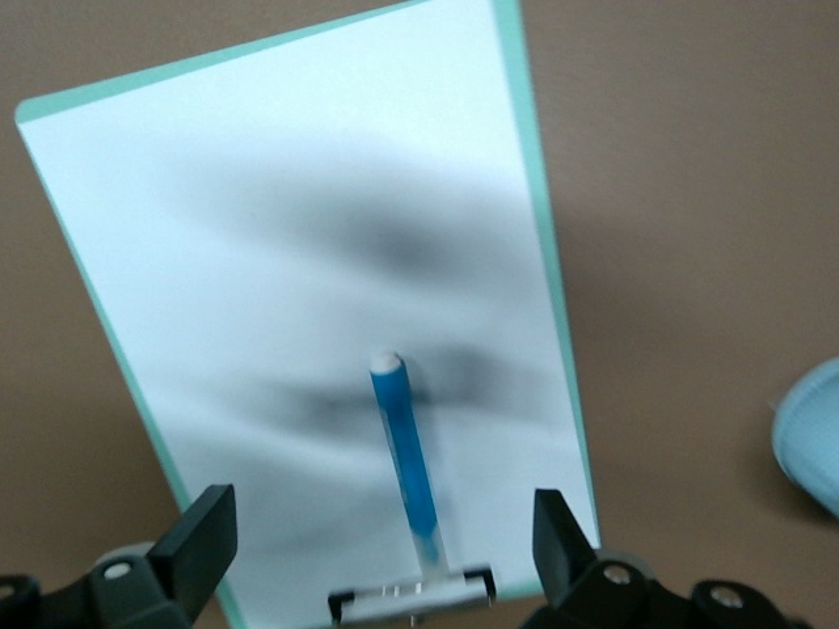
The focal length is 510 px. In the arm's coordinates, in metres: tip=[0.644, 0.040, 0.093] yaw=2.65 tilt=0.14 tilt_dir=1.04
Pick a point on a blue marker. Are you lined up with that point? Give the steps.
Blue marker: pixel (388, 372)
Where the gripper would land: (399, 397)
Offset right in the image ≈ -0.005 m
Offset up in the image ≈ 0.012 m
Image right, in the arm's axes = (cos(yaw), sin(yaw)) = (cos(2.65), sin(2.65)) = (-0.882, 0.472)
Image up, in the arm's axes = (-sin(yaw), cos(yaw)) = (-0.472, -0.882)
Move = offset right × image right + offset up × image up = -0.005 × (-0.882, 0.472) + 0.012 × (-0.472, -0.882) = (-0.001, -0.013) m
Goal = tip + move = (0.644, 0.040) + (-0.001, -0.013) = (0.643, 0.027) m
Distance to move = √((-0.001)² + (-0.013)²) = 0.013 m
Lined up (within 0.02 m)? 0.013 < 0.02, so yes
